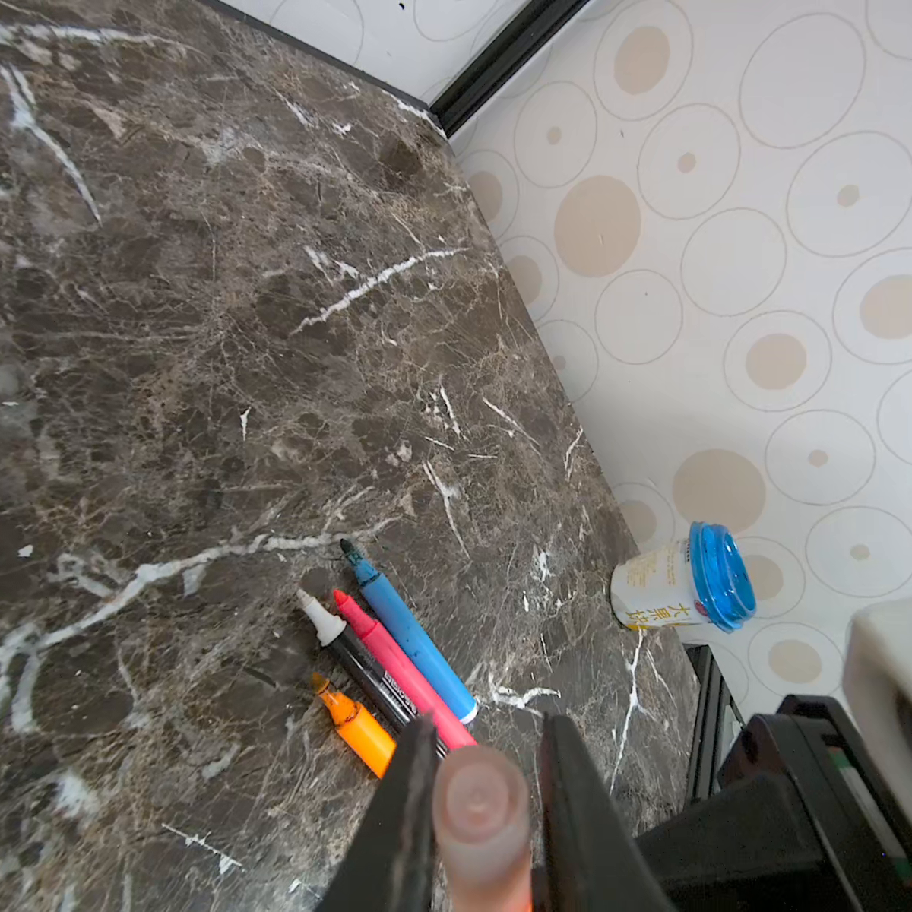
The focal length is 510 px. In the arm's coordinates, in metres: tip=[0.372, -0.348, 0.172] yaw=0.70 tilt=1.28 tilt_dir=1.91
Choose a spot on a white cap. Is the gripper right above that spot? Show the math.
White cap: at (329, 625)
Going straight down, the gripper lands at: (143, 802)
Offset right in the image ≈ 0.052 m
Offset up in the image ≈ 0.070 m
Image right, in the arm's axes = (cos(yaw), sin(yaw)) = (cos(0.70), sin(0.70)) = (0.765, 0.644)
Image up, in the arm's axes = (-sin(yaw), cos(yaw)) = (-0.644, 0.765)
Move = offset right × image right + offset up × image up = 0.052 × (0.765, 0.644) + 0.070 × (-0.644, 0.765) = (-0.005, 0.087) m
New position = tip + move = (0.372, -0.348) + (-0.005, 0.087) = (0.367, -0.261) m
Distance to move = √((-0.005)² + 0.087²) = 0.087 m
Lined up (within 0.02 m)? 0.087 ≥ 0.02, so no
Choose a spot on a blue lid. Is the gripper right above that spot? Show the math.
Blue lid: at (719, 574)
Going straight down, the gripper lands at: (143, 802)
Offset right in the image ≈ 0.364 m
Offset up in the image ≈ 0.171 m
Image right, in the arm's axes = (cos(yaw), sin(yaw)) = (cos(0.70), sin(0.70)) = (0.765, 0.644)
Image up, in the arm's axes = (-sin(yaw), cos(yaw)) = (-0.644, 0.765)
Move = offset right × image right + offset up × image up = 0.364 × (0.765, 0.644) + 0.171 × (-0.644, 0.765) = (0.168, 0.365) m
New position = tip + move = (0.372, -0.348) + (0.168, 0.365) = (0.540, 0.017) m
Distance to move = √(0.168² + 0.365²) = 0.402 m
Lined up (within 0.02 m)? 0.402 ≥ 0.02, so no
